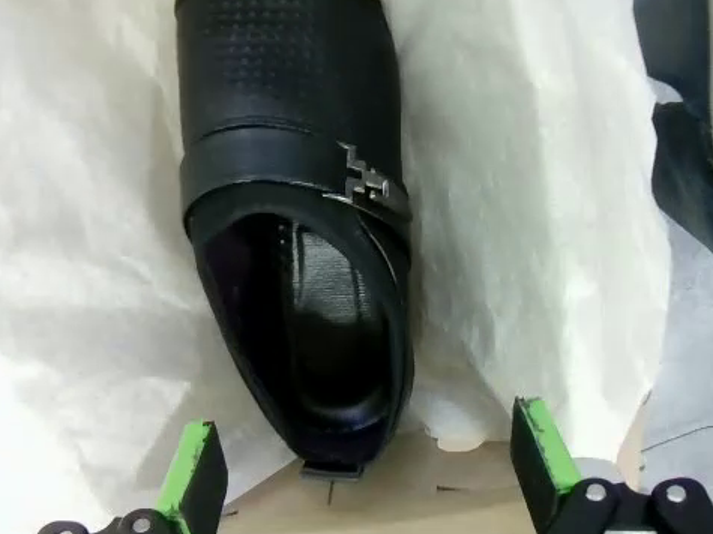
Looking at pixel (517, 83) and pixel (703, 251), the one further back is pixel (703, 251).
From the viewpoint of this photo, pixel (446, 501) is 22.2 centimetres away.
In this image, the depth of pixel (542, 506) is roughly 10.5 centimetres.
In camera coordinates, pixel (707, 468) has a depth of 132.5 centimetres.
Seen from the camera, pixel (69, 309) lies at a depth of 19.2 centimetres.
From where the picture was taken, pixel (26, 113) is about 17.0 centimetres away.
